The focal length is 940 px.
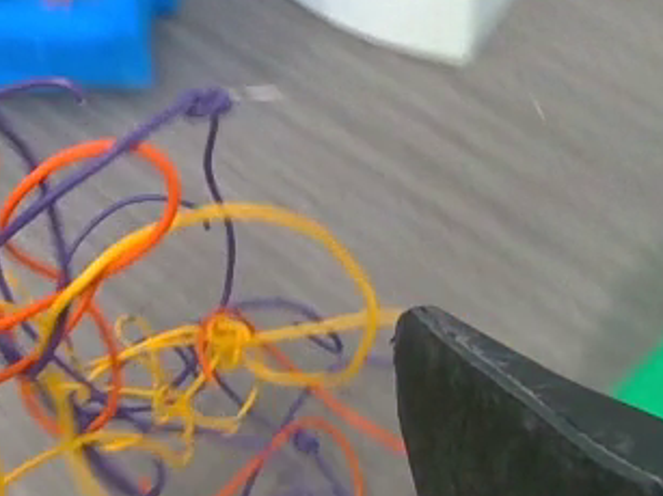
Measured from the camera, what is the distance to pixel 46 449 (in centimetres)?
31.8

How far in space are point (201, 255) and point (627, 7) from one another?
20.7 centimetres

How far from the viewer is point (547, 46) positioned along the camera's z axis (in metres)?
0.404

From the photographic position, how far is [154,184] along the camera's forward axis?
37.1 cm

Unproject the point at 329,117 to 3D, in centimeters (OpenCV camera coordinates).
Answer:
(-0.3, -5.3, 38.7)

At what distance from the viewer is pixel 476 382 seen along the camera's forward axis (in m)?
0.120

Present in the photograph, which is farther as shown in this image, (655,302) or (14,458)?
(655,302)

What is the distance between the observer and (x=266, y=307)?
34.6cm

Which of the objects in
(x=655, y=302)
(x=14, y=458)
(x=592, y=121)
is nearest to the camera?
(x=14, y=458)

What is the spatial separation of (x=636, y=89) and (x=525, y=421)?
1.029 feet

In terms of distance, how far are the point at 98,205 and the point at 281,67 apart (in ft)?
0.326

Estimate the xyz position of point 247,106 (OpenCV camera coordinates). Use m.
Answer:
(-0.036, -0.059, 0.389)

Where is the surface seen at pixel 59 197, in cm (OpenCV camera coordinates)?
(-10.9, -2.0, 36.1)

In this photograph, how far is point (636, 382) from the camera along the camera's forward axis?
29.3 centimetres

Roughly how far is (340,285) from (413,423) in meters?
0.206

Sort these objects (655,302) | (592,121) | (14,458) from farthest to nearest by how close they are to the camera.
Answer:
1. (592,121)
2. (655,302)
3. (14,458)

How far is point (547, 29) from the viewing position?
408 mm

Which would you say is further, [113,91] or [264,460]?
[113,91]

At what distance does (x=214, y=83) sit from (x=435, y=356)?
28.2cm

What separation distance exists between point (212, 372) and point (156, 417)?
2.5cm

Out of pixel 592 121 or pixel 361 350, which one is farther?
pixel 592 121

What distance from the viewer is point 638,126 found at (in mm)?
385

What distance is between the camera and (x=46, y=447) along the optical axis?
0.318m
